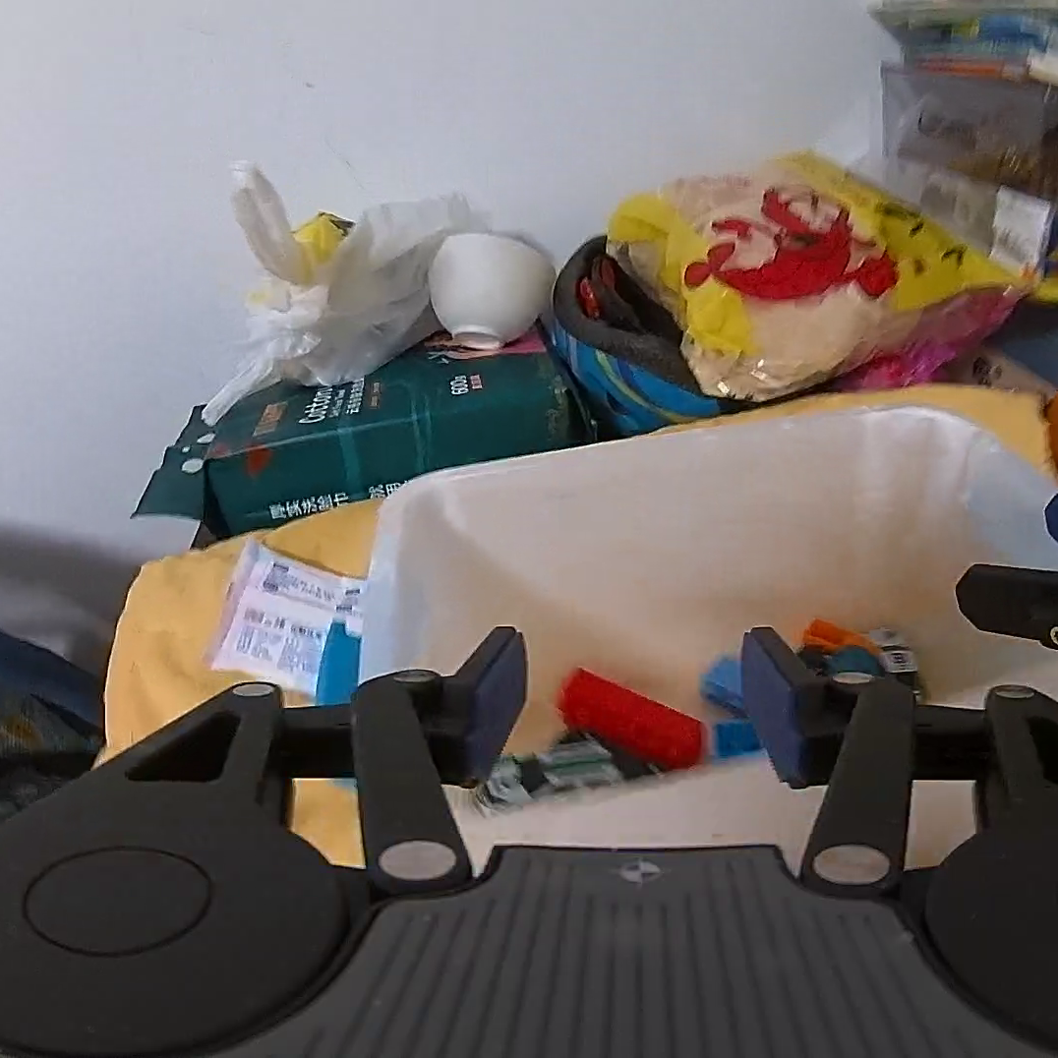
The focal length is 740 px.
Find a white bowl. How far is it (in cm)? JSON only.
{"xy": [492, 286], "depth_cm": 50.0}
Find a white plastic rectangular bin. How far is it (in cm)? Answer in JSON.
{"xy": [633, 507], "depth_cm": 32.0}
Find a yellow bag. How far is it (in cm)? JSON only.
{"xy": [819, 270], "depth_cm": 41.4}
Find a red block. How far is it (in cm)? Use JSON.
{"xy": [630, 715], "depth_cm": 32.6}
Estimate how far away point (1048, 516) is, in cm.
19.7
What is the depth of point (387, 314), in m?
0.50
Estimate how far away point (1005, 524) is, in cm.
28.9
